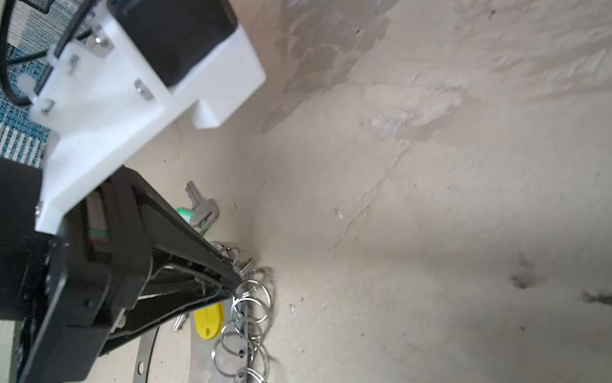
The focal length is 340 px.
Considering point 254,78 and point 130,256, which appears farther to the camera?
point 254,78

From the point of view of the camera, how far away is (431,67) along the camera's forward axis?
0.186m

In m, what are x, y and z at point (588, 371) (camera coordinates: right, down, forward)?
(0.083, 0.052, 0.121)

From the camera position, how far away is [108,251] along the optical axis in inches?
3.79

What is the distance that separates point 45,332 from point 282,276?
0.408 ft

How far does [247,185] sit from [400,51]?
112mm

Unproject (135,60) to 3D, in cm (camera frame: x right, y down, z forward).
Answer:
(-5.0, -3.6, 9.5)

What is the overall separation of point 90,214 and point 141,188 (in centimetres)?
4.0

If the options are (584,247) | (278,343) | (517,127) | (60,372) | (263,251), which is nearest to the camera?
(60,372)

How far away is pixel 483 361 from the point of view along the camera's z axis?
0.440 ft

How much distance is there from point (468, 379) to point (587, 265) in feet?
0.169

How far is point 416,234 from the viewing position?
0.531 feet

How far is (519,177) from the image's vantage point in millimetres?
150

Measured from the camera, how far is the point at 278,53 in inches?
10.16

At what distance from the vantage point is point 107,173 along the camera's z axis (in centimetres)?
10.0

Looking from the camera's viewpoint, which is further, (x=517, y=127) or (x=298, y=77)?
(x=298, y=77)

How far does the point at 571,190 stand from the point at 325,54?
14.4 cm

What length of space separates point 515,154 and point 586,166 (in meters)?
0.020

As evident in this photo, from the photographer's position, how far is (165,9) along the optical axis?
0.096 m

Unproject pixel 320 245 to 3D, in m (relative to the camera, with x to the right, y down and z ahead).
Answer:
(0.006, 0.027, 0.185)

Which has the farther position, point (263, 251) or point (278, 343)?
point (263, 251)

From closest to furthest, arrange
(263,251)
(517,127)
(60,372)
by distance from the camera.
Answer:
1. (60,372)
2. (517,127)
3. (263,251)

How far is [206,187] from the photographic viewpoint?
0.257m
